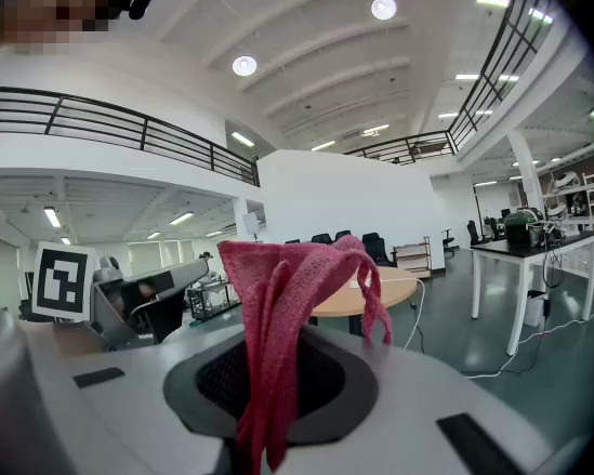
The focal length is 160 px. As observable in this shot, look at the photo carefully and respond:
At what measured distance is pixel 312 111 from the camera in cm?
746.9

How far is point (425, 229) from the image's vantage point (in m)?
3.457

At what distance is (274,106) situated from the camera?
683.6 centimetres

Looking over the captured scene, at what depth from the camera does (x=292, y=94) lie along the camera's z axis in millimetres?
6411

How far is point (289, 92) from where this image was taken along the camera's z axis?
20.740ft

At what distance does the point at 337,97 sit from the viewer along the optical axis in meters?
6.655

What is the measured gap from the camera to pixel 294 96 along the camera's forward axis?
6.480 metres

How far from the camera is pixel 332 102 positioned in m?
6.916

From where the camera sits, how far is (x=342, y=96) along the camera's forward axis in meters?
6.577
